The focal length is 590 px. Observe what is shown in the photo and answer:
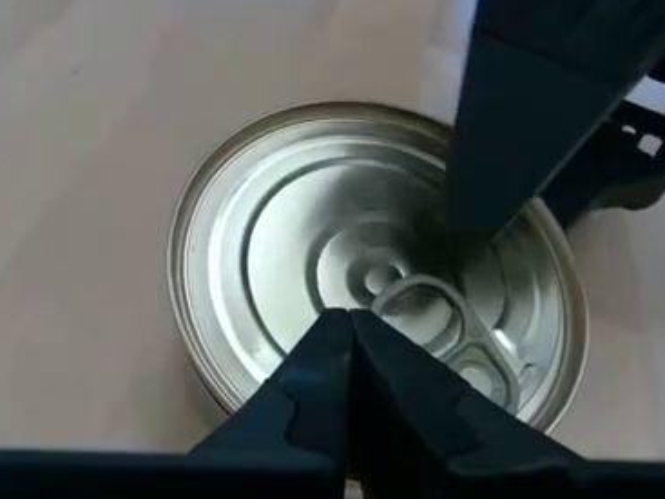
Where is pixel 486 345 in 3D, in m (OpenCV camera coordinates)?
(0.029, 0.018, 0.116)

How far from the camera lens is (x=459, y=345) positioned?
11.6 centimetres

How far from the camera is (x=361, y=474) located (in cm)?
8.8

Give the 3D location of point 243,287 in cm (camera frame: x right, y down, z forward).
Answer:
(-1.8, 0.7, 11.5)

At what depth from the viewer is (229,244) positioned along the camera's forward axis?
0.12 m

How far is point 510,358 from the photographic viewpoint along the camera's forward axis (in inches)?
4.68

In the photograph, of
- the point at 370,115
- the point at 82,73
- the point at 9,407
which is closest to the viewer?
the point at 9,407

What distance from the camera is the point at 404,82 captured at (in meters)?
0.21

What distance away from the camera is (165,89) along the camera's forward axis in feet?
0.56

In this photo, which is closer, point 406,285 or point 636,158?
point 406,285

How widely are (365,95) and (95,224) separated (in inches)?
4.03

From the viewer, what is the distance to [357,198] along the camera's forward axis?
0.415ft

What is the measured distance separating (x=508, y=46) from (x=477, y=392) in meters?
0.07

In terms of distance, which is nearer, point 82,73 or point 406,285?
point 406,285

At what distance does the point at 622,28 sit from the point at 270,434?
95mm

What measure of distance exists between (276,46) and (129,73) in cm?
5.3

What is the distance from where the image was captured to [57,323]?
4.77 inches

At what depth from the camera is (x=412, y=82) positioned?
211 millimetres

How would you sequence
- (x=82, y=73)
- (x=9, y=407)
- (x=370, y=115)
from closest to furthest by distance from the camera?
1. (x=9, y=407)
2. (x=370, y=115)
3. (x=82, y=73)

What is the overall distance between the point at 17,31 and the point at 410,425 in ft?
0.55

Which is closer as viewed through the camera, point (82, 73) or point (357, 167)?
point (357, 167)

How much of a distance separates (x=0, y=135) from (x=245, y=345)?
0.09 m

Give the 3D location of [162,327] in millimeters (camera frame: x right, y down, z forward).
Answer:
(-38, 17, 129)
